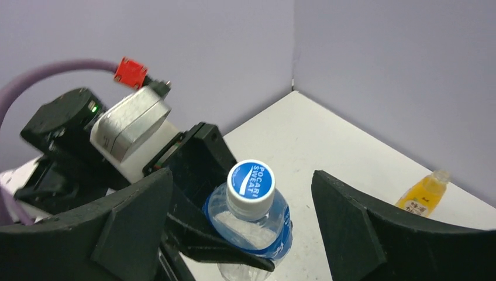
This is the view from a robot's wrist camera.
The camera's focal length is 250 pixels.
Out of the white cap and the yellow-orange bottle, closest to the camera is the white cap.
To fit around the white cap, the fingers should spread 2.8 centimetres.
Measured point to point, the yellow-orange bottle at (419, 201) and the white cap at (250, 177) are 55.1 centimetres apart.
